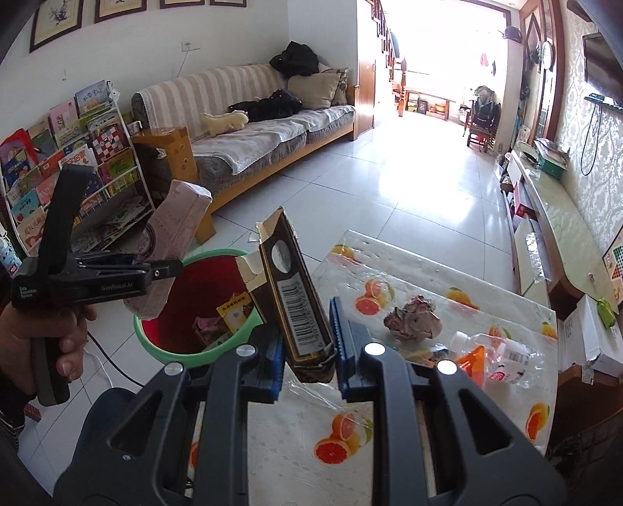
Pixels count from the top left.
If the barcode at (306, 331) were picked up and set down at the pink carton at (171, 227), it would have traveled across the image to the left.
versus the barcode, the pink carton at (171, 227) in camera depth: farther
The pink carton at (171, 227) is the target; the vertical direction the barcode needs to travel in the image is up.
